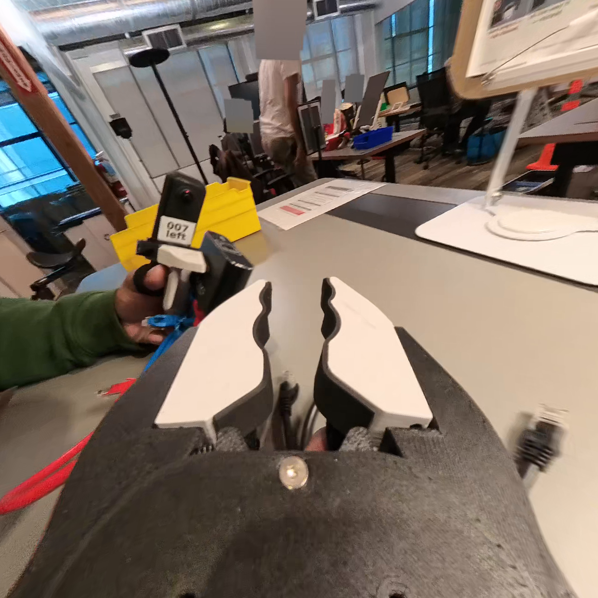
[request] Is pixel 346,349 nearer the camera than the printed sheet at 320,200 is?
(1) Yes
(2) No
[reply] (1) Yes
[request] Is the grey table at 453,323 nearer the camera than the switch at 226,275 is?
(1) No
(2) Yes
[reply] (1) No
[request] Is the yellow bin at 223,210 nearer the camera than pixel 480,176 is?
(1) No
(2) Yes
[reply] (2) Yes
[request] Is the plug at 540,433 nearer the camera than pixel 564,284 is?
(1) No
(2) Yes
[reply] (2) Yes
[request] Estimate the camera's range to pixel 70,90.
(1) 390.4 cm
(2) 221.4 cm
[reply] (1) 390.4 cm
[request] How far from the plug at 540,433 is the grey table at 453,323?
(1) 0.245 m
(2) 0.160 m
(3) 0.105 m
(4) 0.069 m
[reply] (3) 0.105 m
